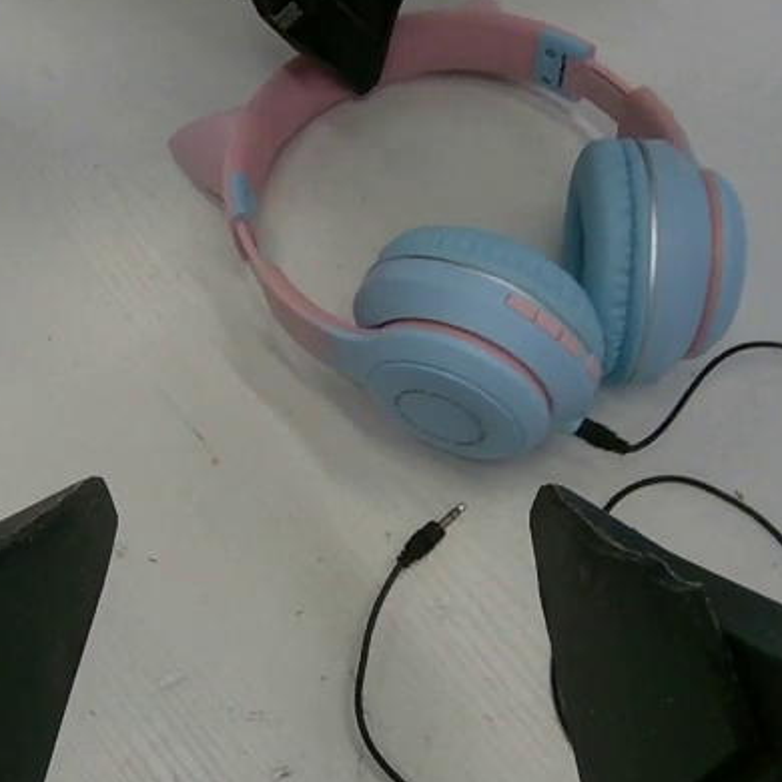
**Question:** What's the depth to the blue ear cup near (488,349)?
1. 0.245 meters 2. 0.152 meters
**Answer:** 1. 0.245 meters

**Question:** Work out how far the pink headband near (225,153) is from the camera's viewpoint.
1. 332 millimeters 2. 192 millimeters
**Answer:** 1. 332 millimeters

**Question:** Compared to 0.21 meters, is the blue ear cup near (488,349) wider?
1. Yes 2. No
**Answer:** 2. No

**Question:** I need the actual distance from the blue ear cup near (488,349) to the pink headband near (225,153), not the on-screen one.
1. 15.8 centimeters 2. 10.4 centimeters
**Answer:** 1. 15.8 centimeters

